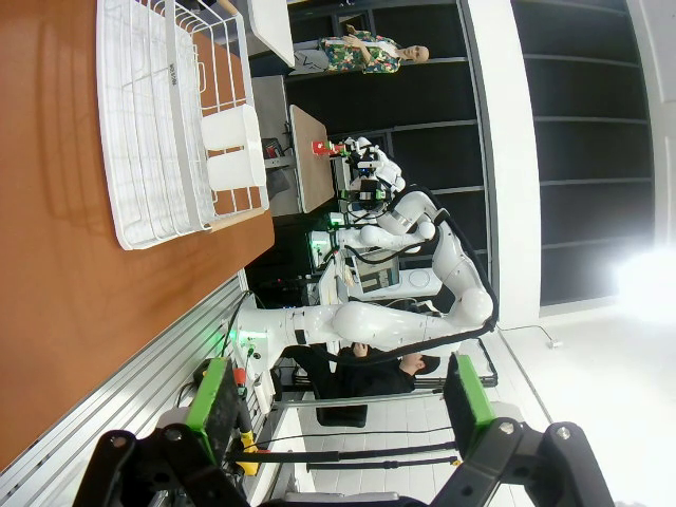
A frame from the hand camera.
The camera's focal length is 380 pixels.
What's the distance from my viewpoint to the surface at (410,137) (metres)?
~4.32 m
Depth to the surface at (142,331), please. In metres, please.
~0.51 m
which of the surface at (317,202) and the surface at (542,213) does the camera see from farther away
The surface at (542,213)
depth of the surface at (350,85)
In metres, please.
~4.23 m
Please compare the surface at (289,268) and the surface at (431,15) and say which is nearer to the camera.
The surface at (289,268)
